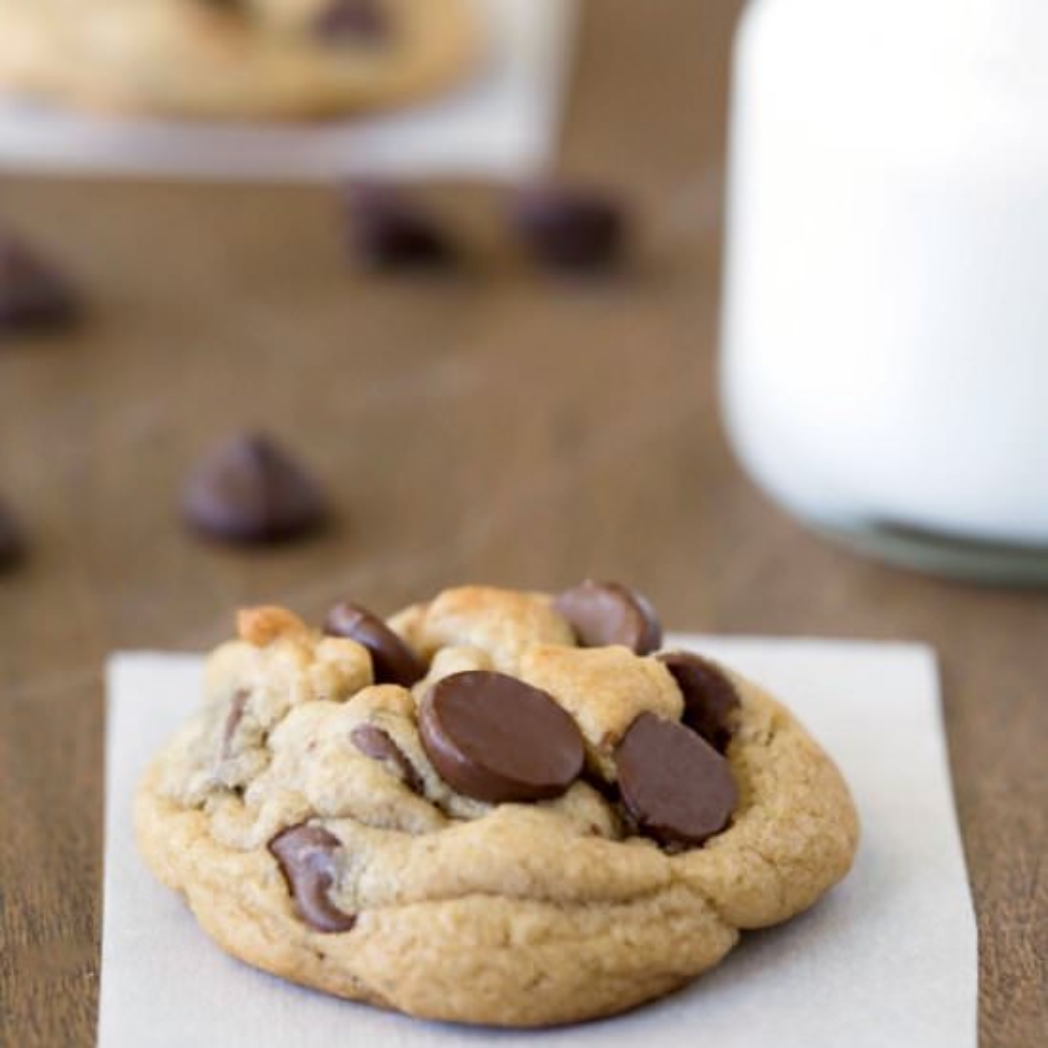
What's the camera depth reading for the golden brown cookie at (484, 810), in centimeters?
Approximately 30.3 centimeters
What distance separates the melted chocolate chip at (500, 738) from the camera, in centimeters?
Approximately 30.4 centimeters
If I'm looking through this camera, how far away is the spot at pixel (1018, 496), in centimeters?
Approximately 37.6 centimeters
distance from the golden brown cookie at (484, 810) to the spot at pixel (208, 620), in centimeters?
Approximately 9.0 centimeters
